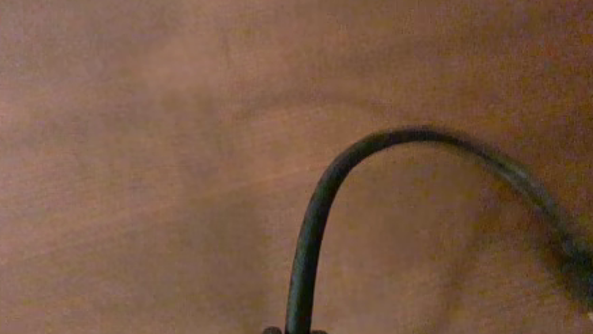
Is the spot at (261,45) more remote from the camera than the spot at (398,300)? Yes
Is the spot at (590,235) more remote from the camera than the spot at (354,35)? No
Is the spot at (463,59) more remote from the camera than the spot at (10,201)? Yes
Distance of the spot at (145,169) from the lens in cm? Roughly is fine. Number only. 18
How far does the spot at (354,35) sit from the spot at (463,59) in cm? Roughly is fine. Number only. 5
